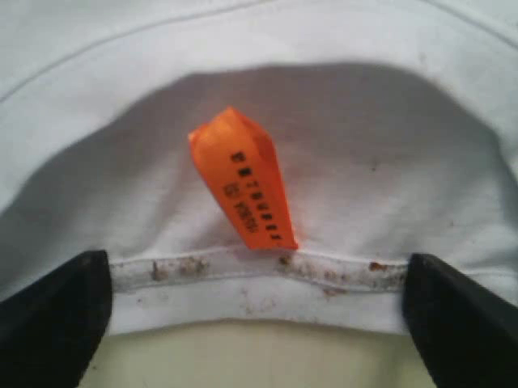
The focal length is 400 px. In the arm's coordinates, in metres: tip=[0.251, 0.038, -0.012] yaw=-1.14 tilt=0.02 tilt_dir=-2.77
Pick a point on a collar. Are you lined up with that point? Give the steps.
Collar: at (259, 271)
Going straight down, the gripper lands at: (262, 282)
Offset right in the image: about -0.001 m
Offset up in the image: about 0.004 m
Image right, in the arm's axes = (cos(yaw), sin(yaw)) = (cos(-1.14), sin(-1.14)) = (0.418, -0.909)
Image up, in the arm's axes = (-sin(yaw), cos(yaw)) = (0.909, 0.418)
Move = offset right * image right + offset up * image up = -0.001 * (0.418, -0.909) + 0.004 * (0.909, 0.418) = (0.003, 0.003) m
Target = tip + move = (0.251, 0.038) + (0.003, 0.003) = (0.254, 0.041) m
Distance to move = sqrt(0.003^2 + 0.003^2) = 0.004 m
Lined up (within 0.02 m)? 0.004 < 0.02, so yes
